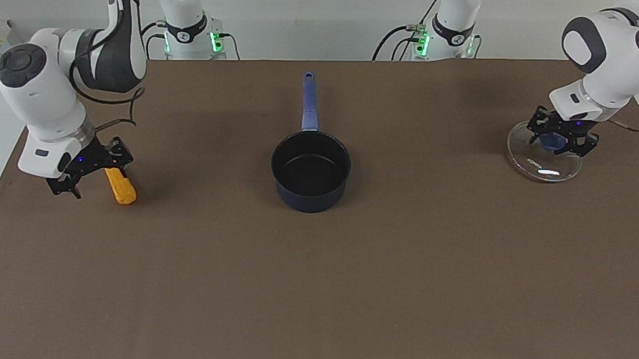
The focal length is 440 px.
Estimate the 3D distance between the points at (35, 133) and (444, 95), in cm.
93.3
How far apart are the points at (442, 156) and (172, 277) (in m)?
0.662
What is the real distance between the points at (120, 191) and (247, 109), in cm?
36.4
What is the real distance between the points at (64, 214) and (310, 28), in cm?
132.1
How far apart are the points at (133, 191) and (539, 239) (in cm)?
87.8
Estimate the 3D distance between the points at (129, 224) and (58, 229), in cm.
14.7
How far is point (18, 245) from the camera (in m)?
0.908
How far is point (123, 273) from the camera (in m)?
0.878
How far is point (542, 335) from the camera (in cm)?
82.0
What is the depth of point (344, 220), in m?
0.953
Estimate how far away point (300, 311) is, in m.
0.839
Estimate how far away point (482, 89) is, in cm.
117.6
